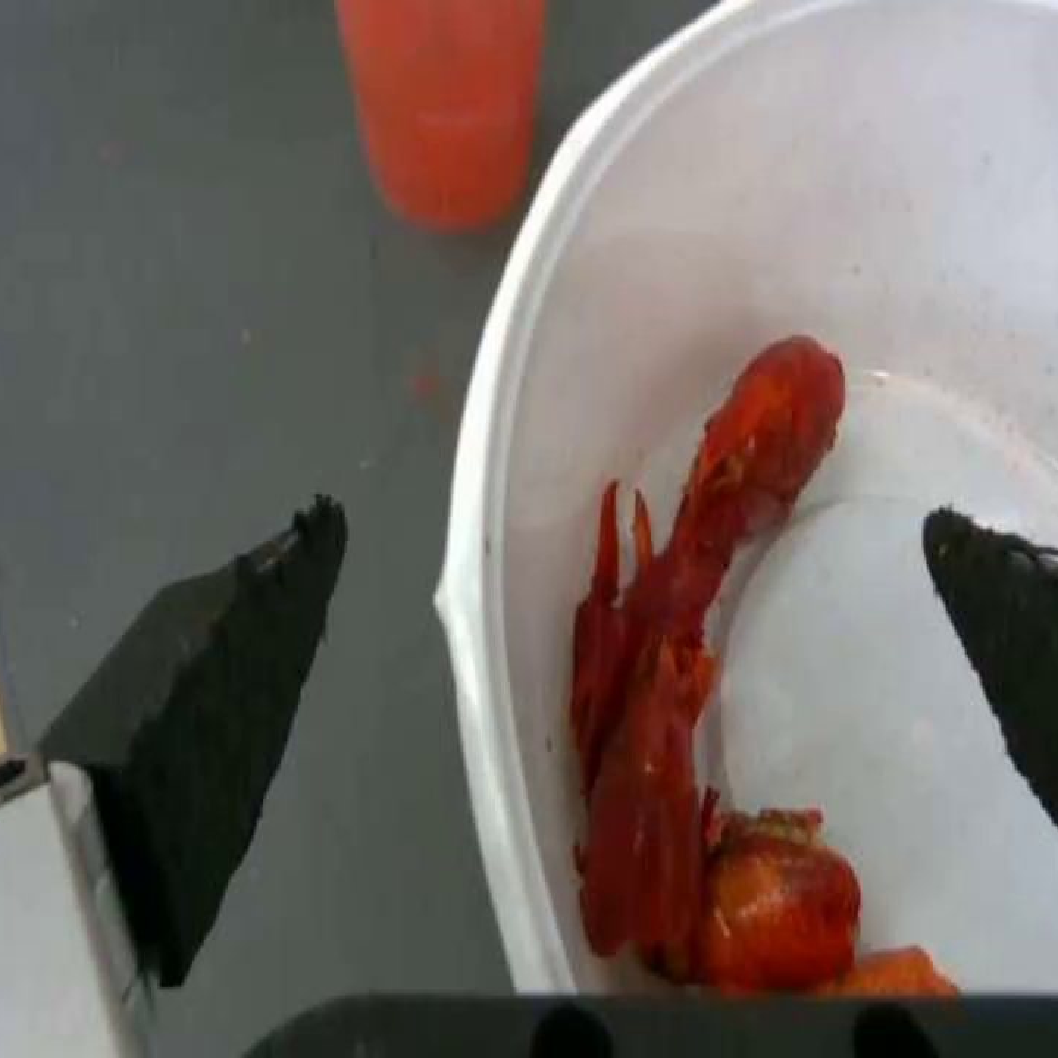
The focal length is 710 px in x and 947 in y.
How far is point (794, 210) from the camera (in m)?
0.188
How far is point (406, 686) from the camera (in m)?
0.184
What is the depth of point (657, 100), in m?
0.141
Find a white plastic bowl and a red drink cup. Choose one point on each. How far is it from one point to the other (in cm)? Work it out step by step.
White plastic bowl: pixel (1008, 200), depth ≈ 18.8 cm
Red drink cup: pixel (445, 71), depth ≈ 19.7 cm
Difference in the image plane ≈ 15.4 cm
Depth difference = 19.7 − 18.8 = 0.9 cm
Straight-line distance = √(difference in the image plane² + depth difference²) = √(15.4² + 0.9²) = 15.4 cm
